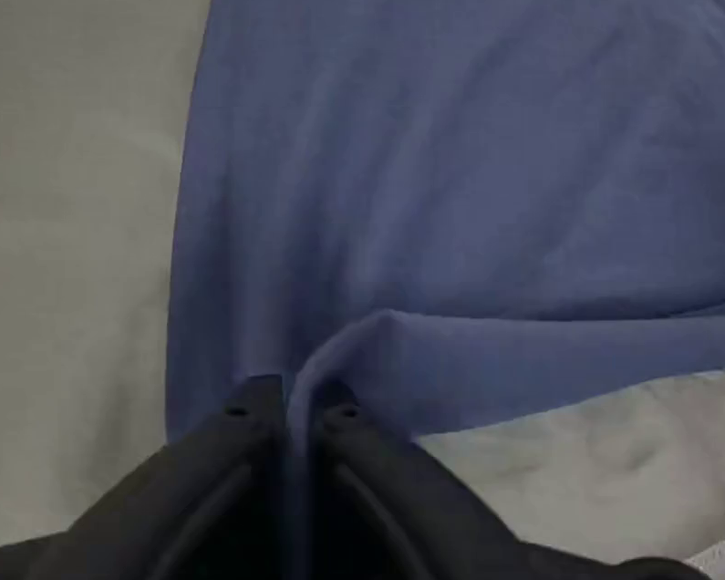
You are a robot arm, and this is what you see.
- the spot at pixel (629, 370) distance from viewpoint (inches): 6.5
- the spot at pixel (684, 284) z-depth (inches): 7.2
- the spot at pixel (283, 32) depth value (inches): 9.5
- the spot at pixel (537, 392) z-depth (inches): 6.4
